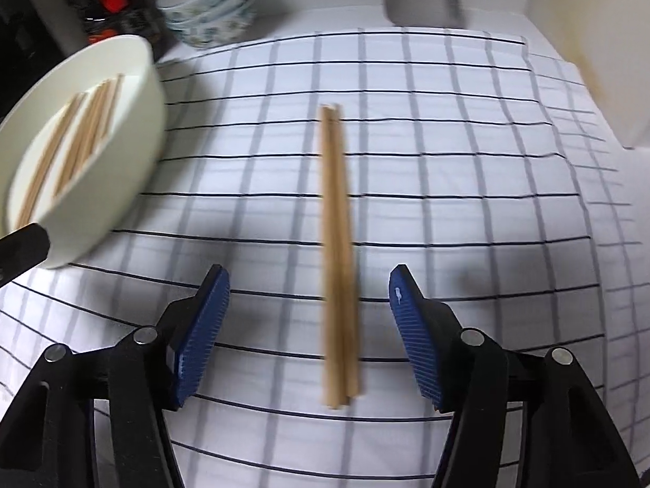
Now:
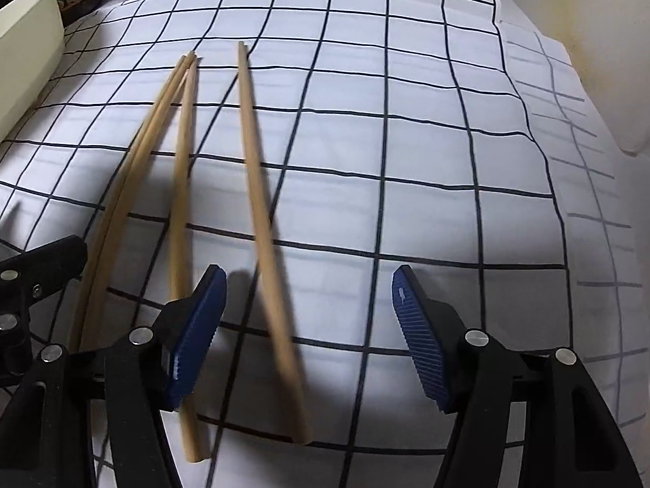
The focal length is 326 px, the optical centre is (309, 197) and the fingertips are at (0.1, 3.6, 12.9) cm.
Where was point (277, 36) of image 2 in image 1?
[375, 88]
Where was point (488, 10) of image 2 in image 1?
[522, 49]
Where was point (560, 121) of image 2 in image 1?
[578, 135]
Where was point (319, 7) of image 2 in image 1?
[398, 60]
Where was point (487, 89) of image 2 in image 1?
[530, 120]
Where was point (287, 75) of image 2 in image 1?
[392, 125]
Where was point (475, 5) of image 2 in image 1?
[512, 46]
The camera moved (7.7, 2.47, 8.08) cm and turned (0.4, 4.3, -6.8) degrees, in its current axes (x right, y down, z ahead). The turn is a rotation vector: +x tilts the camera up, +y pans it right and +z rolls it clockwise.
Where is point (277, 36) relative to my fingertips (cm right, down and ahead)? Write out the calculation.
Same point in image 1: (375, 88)
Lens distortion: too large to triangulate
Depth ≈ 22.0 cm
Right of the camera ≈ -2.4 cm
Down from the camera ≈ -12.0 cm
From the fingertips = (right, down, depth) - fingertips = (-2.4, -12.0, 22.0) - (0.1, 3.6, 12.9) = (-2.5, -15.6, 9.1) cm
Between the fingers? no
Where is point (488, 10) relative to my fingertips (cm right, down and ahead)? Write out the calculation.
Same point in image 1: (522, 49)
Lens distortion: too large to triangulate
Depth ≈ 21.1 cm
Right of the camera ≈ 15.2 cm
Down from the camera ≈ -15.9 cm
From the fingertips = (right, down, depth) - fingertips = (15.2, -15.9, 21.1) - (0.1, 3.6, 12.9) = (15.1, -19.5, 8.2) cm
Between the fingers? no
